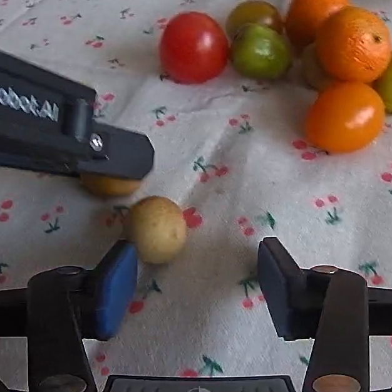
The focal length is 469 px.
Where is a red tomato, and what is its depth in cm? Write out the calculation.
Position in the image: (194, 47)
Edge pixels: (193, 11), (193, 85)
Apparent size = 85 - 11 = 74 px
True size ~ 3.9 cm
Distance = focal length * true size / apparent size = 469 * 3.9 / 74 = 24.7 cm
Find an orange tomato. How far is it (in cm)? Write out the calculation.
Position in the image: (344, 116)
Edge pixels: (344, 153), (346, 81)
Apparent size = sqrt((346 - 344)**2 + (153 - 81)**2) = 72 px
True size ~ 3.2 cm
Distance = focal length * true size / apparent size = 469 * 3.2 / 72 = 20.8 cm
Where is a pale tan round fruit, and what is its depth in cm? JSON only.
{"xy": [158, 229], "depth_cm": 16.6}
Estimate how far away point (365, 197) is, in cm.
18.8
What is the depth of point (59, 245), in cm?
18.8
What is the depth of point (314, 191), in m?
0.193
